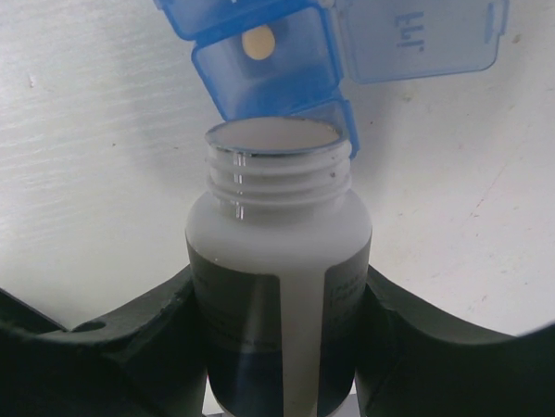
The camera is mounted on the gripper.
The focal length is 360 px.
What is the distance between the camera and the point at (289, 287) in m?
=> 0.086 metres
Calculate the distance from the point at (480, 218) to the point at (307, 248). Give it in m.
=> 0.147 metres
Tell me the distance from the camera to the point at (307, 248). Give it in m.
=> 0.085 metres
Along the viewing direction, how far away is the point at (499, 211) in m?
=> 0.188 metres
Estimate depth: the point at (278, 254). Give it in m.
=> 0.084 metres
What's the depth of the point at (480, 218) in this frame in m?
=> 0.191 metres
